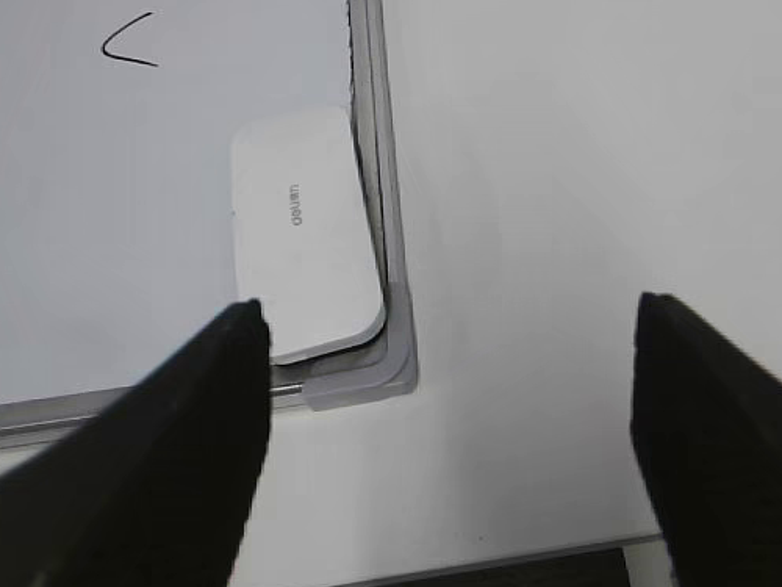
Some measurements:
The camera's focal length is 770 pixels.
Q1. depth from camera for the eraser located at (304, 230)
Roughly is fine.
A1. 0.34 m

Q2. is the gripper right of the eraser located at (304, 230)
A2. Yes

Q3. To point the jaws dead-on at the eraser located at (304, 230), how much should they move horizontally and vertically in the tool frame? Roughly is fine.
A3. 0.06 m to the left and 0.08 m down

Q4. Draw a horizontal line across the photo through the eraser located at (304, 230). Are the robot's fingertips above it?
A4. No

